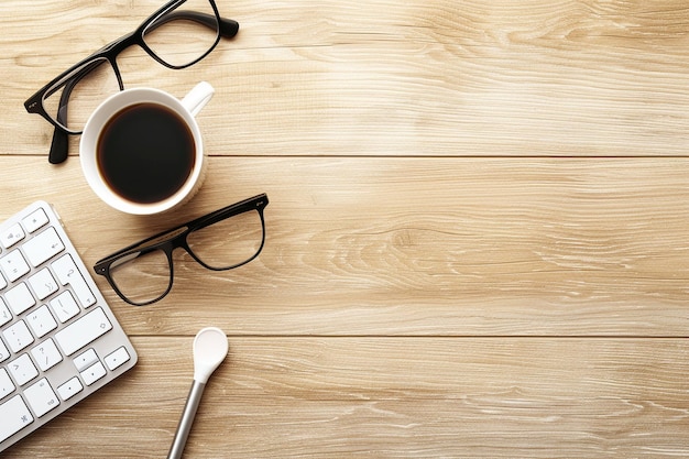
How far off is the black plastic frame at (182, 243) from whoever took this picture, in cm? A rough figure will do.
=> 73 cm
What length does the keyboard key at (83, 331) have, in cm? A rough figure will do.
=> 4 cm
the black coffee in cup at (145, 152), width
Give it in cm. A rough figure will do.
=> 7 cm
Would you mind estimating how wide the white coffee mug at (145, 149) is, in cm? A rough figure will do.
=> 9 cm
